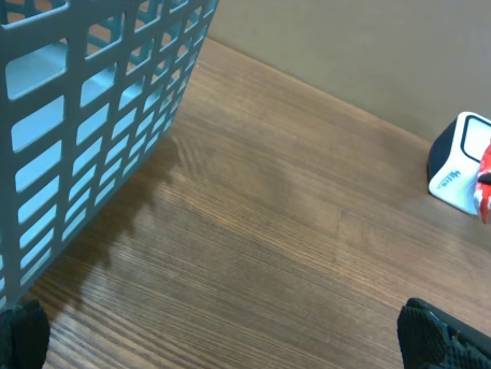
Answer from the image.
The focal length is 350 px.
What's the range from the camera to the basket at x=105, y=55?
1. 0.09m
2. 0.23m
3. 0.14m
3
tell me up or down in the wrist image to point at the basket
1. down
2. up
2
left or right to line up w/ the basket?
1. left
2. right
1
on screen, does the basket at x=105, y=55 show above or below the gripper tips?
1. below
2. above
2
